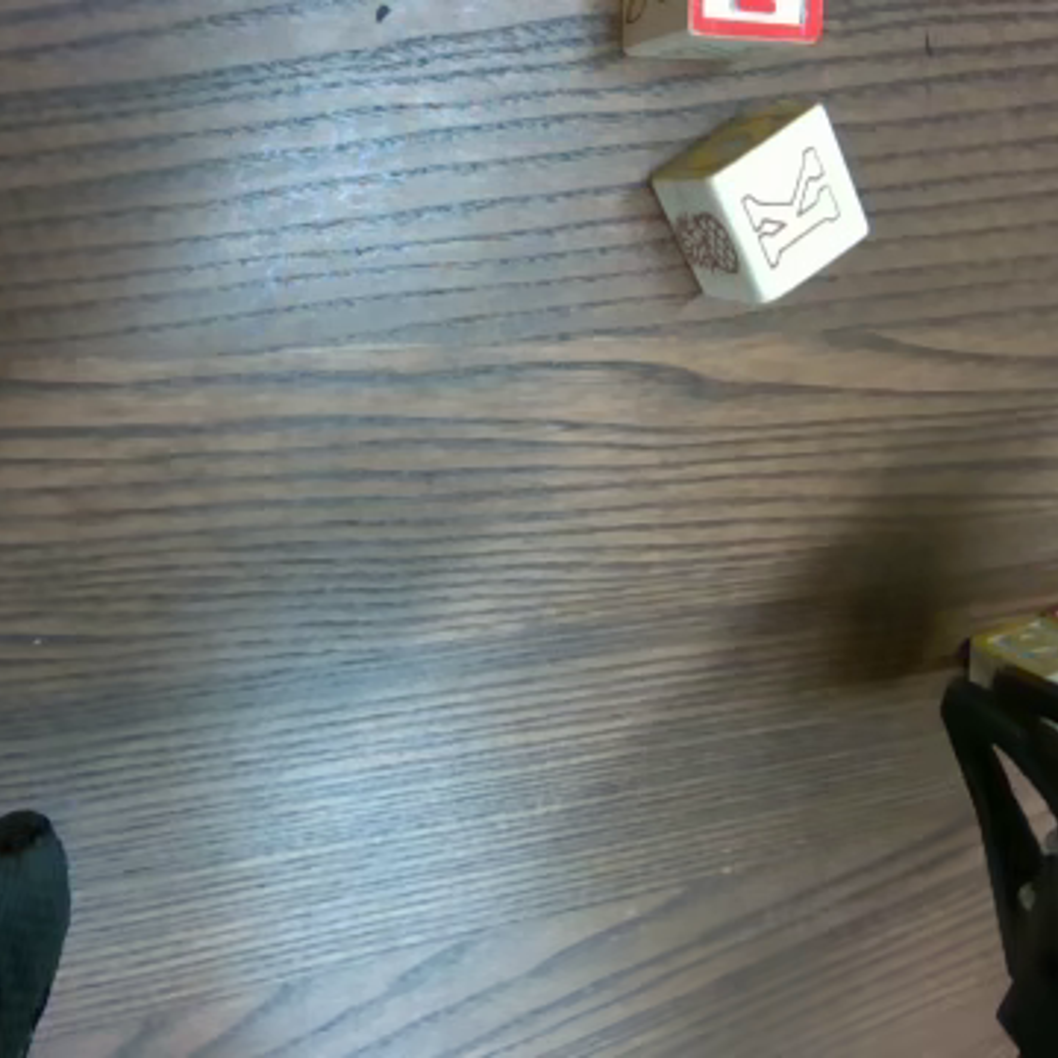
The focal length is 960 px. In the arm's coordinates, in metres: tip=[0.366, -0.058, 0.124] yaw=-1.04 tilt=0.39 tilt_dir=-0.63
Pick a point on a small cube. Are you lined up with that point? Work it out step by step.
Small cube: pixel (759, 195)
Spot straight below the gripper: (338, 513)
Error right in the picture ≈ 0.084 m
Error up in the picture ≈ 0.068 m
Picture right, in the arm's axes = (cos(yaw), sin(yaw)) = (cos(-1.04), sin(-1.04)) = (0.506, -0.862)
Picture up, in the arm's axes = (-sin(yaw), cos(yaw)) = (0.862, 0.506)
Move = error right × picture right + error up × picture up = 0.084 × (0.506, -0.862) + 0.068 × (0.862, 0.506) = (0.101, -0.038) m
New position = tip + move = (0.366, -0.058) + (0.101, -0.038) = (0.467, -0.096) m
Distance to move = √(0.101² + (-0.038)²) = 0.108 m
Lined up (within 0.02 m)? 0.108 ≥ 0.02, so no
